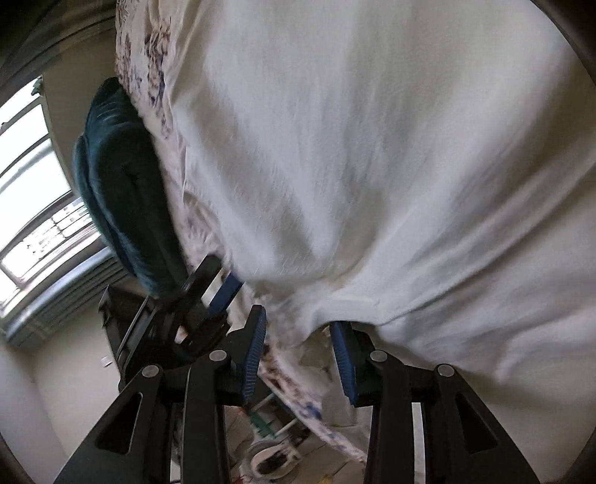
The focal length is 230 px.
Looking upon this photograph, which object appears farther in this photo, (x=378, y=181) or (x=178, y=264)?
(x=178, y=264)

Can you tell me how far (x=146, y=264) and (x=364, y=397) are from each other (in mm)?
743

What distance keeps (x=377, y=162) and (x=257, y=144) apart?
59 millimetres

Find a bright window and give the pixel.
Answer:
(33,186)

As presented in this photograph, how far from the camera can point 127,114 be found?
0.304m

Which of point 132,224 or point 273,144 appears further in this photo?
point 132,224

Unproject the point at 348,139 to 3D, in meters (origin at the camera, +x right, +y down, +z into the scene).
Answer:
(0.016, -0.036, 0.065)

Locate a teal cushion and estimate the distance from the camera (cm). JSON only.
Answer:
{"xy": [123, 194], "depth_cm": 40.7}

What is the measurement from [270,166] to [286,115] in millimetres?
27

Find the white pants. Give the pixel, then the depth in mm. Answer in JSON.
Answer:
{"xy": [372, 168], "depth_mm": 66}

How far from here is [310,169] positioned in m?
0.083

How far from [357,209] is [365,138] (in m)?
0.025

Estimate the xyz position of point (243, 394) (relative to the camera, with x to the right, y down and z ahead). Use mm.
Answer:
(-17, 47, 65)

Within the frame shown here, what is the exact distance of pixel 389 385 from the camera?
0.060m

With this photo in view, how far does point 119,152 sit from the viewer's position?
1.097 ft

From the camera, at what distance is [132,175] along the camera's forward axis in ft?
1.273

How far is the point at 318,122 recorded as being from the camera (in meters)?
0.069

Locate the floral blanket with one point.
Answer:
(149,56)

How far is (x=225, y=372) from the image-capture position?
2.85 inches

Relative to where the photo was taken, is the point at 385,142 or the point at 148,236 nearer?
the point at 385,142

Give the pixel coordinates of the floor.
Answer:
(315, 458)

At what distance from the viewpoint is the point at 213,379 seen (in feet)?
0.208
